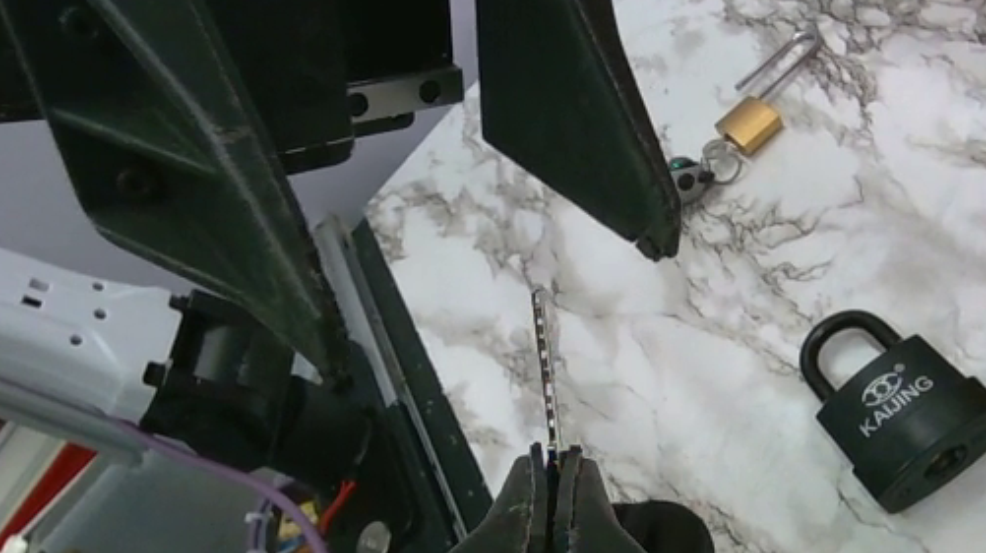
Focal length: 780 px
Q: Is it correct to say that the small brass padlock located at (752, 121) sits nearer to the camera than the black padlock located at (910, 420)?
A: No.
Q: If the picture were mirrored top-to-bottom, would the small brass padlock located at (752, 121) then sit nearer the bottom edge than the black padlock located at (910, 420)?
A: Yes.
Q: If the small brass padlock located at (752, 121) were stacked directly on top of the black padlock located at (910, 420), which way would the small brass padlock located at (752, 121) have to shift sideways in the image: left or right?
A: Right.
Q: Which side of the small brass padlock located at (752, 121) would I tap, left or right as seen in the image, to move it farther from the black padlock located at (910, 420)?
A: Right.
